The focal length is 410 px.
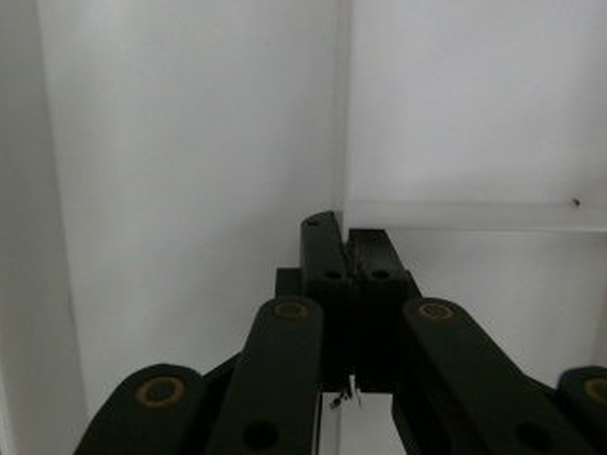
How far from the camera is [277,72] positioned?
11.8 centimetres

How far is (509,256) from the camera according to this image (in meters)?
0.130

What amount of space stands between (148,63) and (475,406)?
116 mm

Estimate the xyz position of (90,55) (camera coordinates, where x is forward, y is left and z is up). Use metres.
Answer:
(0.115, 0.060, 0.048)

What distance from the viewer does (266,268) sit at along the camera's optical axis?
0.131 m

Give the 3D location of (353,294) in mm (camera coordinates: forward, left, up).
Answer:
(76, -9, -12)

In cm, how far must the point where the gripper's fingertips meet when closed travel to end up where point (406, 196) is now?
2.8

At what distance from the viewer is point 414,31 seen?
0.114 m

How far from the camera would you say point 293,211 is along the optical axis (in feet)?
0.422

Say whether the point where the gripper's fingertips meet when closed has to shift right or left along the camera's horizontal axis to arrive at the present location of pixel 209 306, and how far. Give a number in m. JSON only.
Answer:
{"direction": "left", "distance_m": 0.041}

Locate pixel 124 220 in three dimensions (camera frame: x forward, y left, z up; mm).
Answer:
(130, 57, 2)

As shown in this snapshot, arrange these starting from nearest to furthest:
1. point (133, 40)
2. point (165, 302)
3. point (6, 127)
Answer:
point (6, 127) < point (133, 40) < point (165, 302)

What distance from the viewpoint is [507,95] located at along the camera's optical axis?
0.119m

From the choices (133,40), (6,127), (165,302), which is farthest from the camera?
(165,302)

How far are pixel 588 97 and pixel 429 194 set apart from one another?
0.054m

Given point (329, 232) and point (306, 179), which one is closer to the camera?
point (329, 232)

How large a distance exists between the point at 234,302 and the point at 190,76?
71 mm

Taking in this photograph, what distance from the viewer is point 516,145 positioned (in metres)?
0.122

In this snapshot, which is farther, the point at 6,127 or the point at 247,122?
the point at 247,122

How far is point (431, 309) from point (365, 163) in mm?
64

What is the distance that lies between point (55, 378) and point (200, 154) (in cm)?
7.6

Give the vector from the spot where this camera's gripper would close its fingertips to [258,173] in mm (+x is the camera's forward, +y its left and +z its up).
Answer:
(12, 23, 24)

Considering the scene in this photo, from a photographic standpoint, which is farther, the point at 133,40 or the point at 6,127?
the point at 133,40

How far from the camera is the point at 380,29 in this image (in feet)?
0.374

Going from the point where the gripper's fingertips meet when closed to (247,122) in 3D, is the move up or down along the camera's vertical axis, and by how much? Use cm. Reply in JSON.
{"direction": "up", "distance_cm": 3.9}

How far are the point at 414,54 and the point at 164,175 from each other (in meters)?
0.082

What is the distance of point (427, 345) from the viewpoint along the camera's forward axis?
2.42 inches
